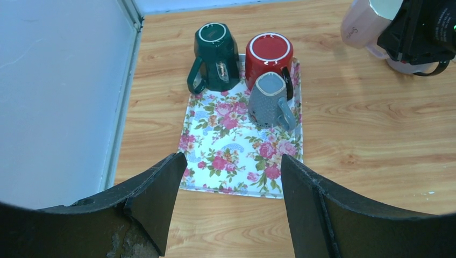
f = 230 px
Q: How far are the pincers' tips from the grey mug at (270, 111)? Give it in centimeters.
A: ~24.5 cm
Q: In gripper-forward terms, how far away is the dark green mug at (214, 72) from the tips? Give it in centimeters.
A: ~27.2 cm
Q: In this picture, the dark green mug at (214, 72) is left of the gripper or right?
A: left
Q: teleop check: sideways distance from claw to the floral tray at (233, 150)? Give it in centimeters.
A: 0.3 cm to the right
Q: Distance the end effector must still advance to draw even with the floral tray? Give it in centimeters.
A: ~15.2 cm
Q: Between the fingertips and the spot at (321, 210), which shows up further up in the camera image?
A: the fingertips
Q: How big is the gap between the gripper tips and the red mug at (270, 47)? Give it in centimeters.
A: ~30.8 cm
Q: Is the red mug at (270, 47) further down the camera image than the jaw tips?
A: no
